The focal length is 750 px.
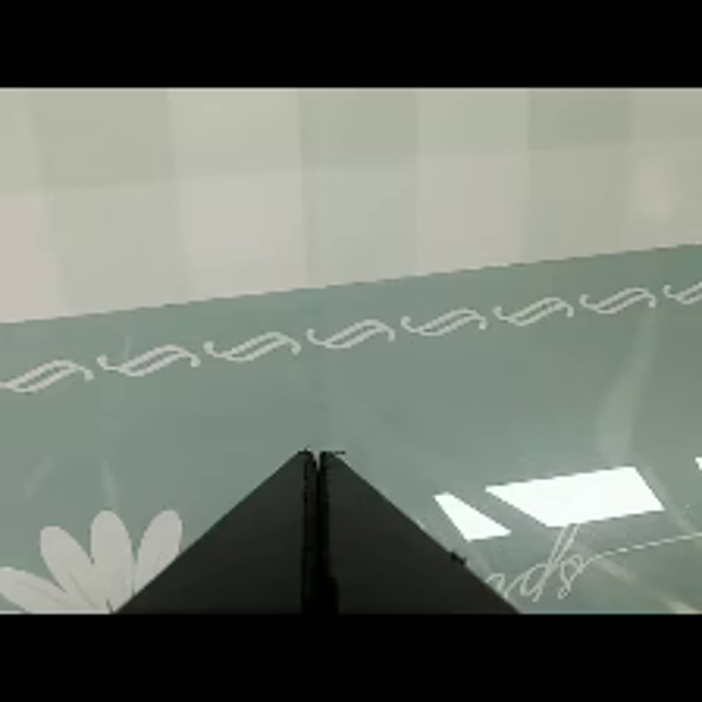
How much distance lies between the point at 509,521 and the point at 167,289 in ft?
0.556

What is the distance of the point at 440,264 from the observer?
266 mm

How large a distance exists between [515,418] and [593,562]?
86 millimetres

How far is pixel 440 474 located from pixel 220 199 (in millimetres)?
136

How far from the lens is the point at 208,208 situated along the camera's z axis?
0.789ft

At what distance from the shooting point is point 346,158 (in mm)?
245

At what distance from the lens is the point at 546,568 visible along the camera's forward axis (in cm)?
32.6

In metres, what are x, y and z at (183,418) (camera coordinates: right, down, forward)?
(-0.050, 0.019, 0.263)

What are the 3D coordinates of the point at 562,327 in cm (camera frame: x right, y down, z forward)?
(9.0, -1.4, 28.7)

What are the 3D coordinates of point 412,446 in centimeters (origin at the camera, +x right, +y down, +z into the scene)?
(3.3, 3.2, 28.9)

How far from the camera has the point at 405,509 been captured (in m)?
0.297

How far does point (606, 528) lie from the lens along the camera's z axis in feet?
1.069

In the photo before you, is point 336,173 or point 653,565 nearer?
point 336,173

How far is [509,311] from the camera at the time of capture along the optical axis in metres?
0.280

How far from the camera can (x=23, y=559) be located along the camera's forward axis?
0.267 m

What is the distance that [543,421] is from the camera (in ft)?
0.983

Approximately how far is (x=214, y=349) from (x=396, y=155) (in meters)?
0.089

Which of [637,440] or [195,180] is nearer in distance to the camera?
[195,180]

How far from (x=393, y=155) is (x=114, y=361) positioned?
115 mm

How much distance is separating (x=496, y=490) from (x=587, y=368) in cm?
6.1
